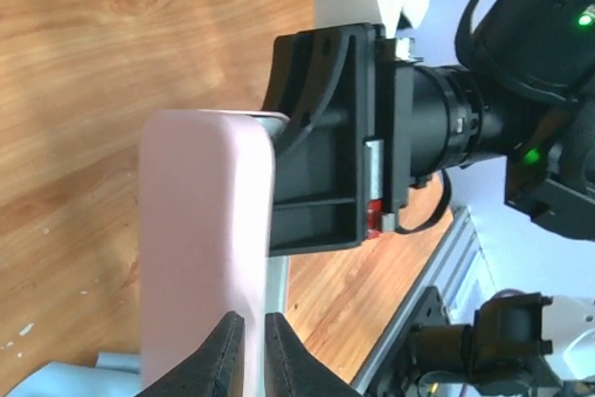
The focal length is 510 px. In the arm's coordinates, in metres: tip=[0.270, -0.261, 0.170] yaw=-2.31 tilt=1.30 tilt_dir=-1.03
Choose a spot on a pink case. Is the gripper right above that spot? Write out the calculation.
Pink case: pixel (206, 150)
Spot straight below the gripper: (158, 332)
Error right in the image ≈ -0.018 m (measured parallel to the ground, though from here the point appears right of the landing spot)
Error up in the image ≈ 0.048 m
Image right, in the arm's axes = (cos(yaw), sin(yaw)) = (cos(-2.31), sin(-2.31)) = (-0.674, -0.739)
Image up, in the arm's axes = (-sin(yaw), cos(yaw)) = (0.739, -0.674)
Move = error right × image right + error up × image up = -0.018 × (-0.674, -0.739) + 0.048 × (0.739, -0.674) = (0.048, -0.019) m
Goal = tip + move = (0.270, -0.261) + (0.048, -0.019) = (0.318, -0.280) m
Length of the move = √(0.048² + (-0.019)²) = 0.052 m
Lined up (within 0.02 m)? 0.052 ≥ 0.02, so no
